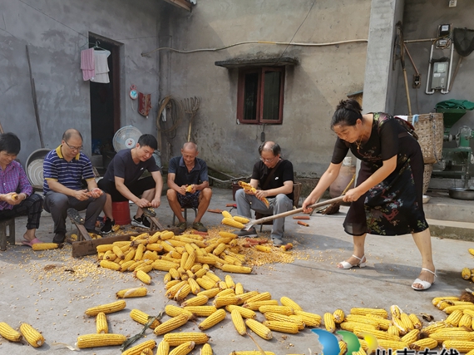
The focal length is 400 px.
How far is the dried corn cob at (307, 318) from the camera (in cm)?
218.8
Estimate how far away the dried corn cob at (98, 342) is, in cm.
189.7
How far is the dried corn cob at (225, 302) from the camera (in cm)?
236.7
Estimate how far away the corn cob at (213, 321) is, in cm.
212.1
